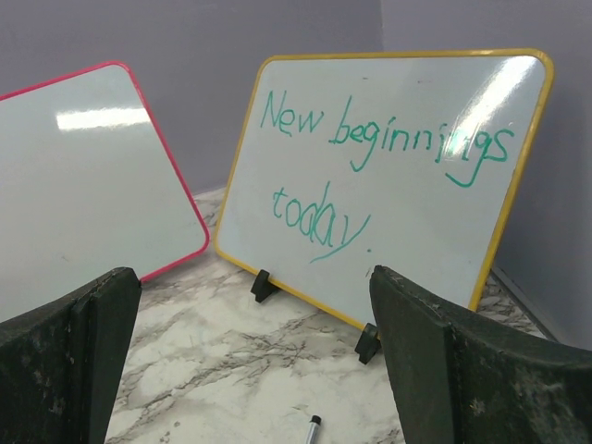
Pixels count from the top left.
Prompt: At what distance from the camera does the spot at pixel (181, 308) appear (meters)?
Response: 0.509 m

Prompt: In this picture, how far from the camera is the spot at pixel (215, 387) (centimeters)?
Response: 41.2 cm

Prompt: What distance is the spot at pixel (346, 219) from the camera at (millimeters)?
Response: 433 mm

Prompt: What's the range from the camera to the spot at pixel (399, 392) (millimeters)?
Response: 120 mm

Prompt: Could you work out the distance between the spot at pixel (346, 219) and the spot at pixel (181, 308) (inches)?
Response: 9.6 in

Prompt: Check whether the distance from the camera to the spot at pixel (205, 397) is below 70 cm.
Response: Yes

